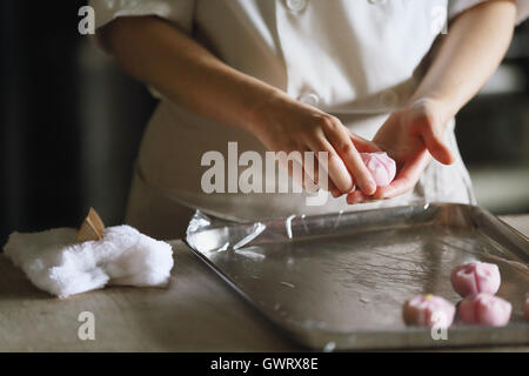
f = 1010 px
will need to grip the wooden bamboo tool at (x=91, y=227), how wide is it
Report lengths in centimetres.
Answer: Close to 2.1 centimetres.
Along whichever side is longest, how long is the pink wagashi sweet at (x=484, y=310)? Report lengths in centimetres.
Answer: Around 4.5 centimetres, longest side.
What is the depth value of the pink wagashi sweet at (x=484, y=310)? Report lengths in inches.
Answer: The camera is 33.2 inches from the pink wagashi sweet at (x=484, y=310).
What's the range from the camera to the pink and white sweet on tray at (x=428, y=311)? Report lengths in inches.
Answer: Roughly 32.8 inches.
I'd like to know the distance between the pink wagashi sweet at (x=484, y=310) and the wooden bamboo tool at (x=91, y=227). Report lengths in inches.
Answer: Close to 14.7 inches.
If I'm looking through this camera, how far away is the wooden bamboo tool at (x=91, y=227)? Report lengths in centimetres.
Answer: 95.8 centimetres, roughly.
